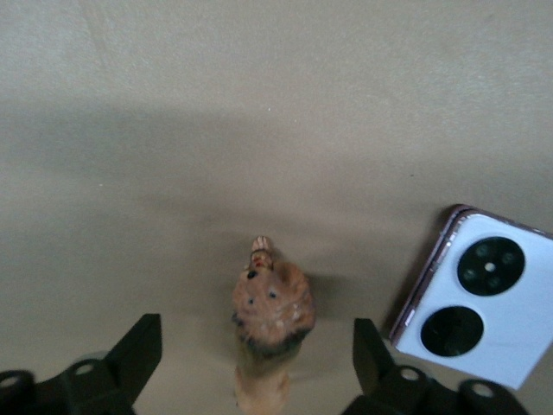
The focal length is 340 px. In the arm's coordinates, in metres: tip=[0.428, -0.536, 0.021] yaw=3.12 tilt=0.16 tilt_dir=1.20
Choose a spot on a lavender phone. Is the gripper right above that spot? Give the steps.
Lavender phone: pixel (480, 296)
Spot straight below the gripper: (258, 337)
Offset right in the picture ≈ 0.113 m
Offset up in the picture ≈ 0.015 m
Picture right, in the arm's axes = (cos(yaw), sin(yaw)) = (cos(3.12), sin(3.12)) = (-1.000, 0.022)
Picture up, in the arm's axes = (-sin(yaw), cos(yaw)) = (-0.022, -1.000)
Move = offset right * picture right + offset up * picture up = 0.113 * (-1.000, 0.022) + 0.015 * (-0.022, -1.000) = (-0.113, -0.013) m
New position = tip + move = (0.428, -0.536) + (-0.113, -0.013) = (0.315, -0.549) m
Length of the move = sqrt((-0.113)^2 + (-0.013)^2) = 0.114 m
Lined up (within 0.02 m)? 0.114 >= 0.02, so no
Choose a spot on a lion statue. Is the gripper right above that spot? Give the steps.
Lion statue: pixel (270, 322)
Spot straight below the gripper: (258, 337)
Offset right in the picture ≈ 0.009 m
Offset up in the picture ≈ 0.030 m
Picture right, in the arm's axes = (cos(yaw), sin(yaw)) = (cos(3.12), sin(3.12)) = (-1.000, 0.022)
Picture up, in the arm's axes = (-sin(yaw), cos(yaw)) = (-0.022, -1.000)
Move = offset right * picture right + offset up * picture up = 0.009 * (-1.000, 0.022) + 0.030 * (-0.022, -1.000) = (-0.010, -0.030) m
New position = tip + move = (0.428, -0.536) + (-0.010, -0.030) = (0.418, -0.566) m
Length of the move = sqrt((-0.010)^2 + (-0.030)^2) = 0.032 m
Lined up (within 0.02 m)? 0.032 >= 0.02, so no
